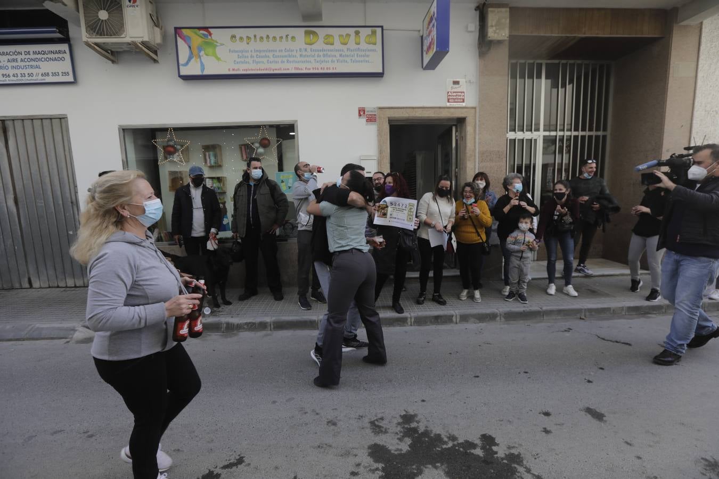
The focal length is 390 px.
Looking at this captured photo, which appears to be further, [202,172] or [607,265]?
[607,265]

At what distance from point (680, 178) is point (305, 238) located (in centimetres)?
450

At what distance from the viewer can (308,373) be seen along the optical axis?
12.6 ft

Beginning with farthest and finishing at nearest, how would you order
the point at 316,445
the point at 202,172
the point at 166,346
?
the point at 202,172 > the point at 316,445 > the point at 166,346

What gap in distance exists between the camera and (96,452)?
2.73 metres

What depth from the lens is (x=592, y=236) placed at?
23.1ft

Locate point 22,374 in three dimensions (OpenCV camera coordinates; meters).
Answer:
(-3.41, 1.37, 3.97)

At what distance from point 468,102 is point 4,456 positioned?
708cm

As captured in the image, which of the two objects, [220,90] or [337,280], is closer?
[337,280]

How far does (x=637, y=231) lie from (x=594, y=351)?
2.88 metres

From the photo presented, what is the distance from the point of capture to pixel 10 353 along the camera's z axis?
4.57m

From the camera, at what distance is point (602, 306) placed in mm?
5500

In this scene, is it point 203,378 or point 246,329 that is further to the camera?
point 246,329

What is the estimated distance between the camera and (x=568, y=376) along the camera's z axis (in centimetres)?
367

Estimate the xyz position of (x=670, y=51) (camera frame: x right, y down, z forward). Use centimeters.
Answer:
(536, -324, 677)

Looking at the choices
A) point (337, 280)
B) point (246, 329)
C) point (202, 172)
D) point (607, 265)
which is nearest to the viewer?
point (337, 280)

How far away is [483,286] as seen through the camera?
658 cm

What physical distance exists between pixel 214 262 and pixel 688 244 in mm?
5518

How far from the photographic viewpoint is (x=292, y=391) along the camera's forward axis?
348cm

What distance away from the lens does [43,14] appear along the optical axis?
6.50 metres

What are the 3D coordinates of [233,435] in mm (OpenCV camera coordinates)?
(-929, 1438, 2885)

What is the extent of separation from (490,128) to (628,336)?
3.89 meters

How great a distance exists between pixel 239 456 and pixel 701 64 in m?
9.09
